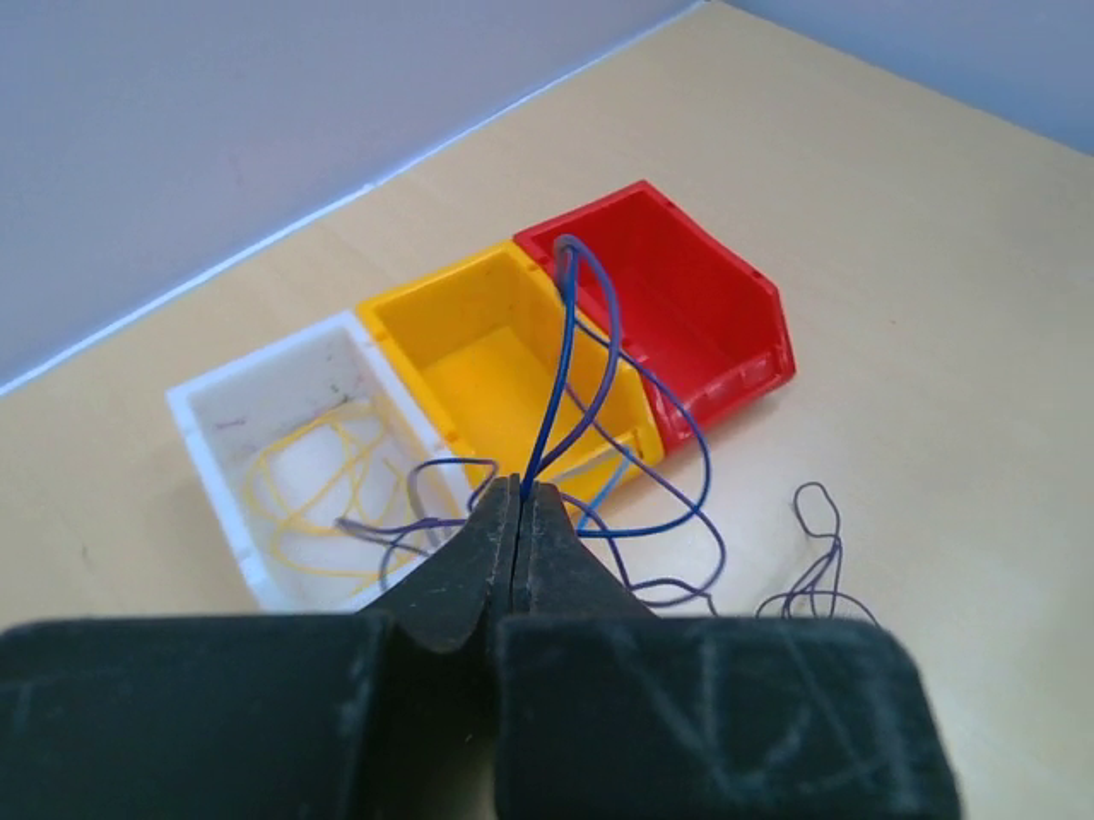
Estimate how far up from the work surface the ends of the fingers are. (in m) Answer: About 0.26 m
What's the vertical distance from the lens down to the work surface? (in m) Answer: About 0.39 m
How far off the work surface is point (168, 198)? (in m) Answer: About 0.07 m
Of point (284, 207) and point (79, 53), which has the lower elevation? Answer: Point (284, 207)
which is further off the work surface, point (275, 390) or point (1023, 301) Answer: Point (275, 390)
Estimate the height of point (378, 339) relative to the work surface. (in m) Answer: About 0.08 m
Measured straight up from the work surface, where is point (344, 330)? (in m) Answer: About 0.07 m
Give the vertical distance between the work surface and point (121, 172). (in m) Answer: About 0.10 m
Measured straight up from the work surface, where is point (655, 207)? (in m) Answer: About 0.07 m
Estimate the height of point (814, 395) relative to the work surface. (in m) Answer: About 0.00 m
